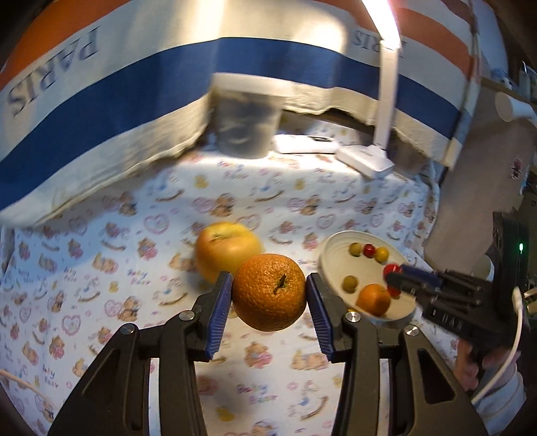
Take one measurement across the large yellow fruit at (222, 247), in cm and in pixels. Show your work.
True size ≈ 8.0 cm
Opposite edges: (197, 268), (247, 228)
Size in pixels = √((247 - 197)² + (268 - 228)²) = 64 px
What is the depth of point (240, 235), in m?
0.25
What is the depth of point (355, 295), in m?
0.28
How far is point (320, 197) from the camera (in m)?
0.31
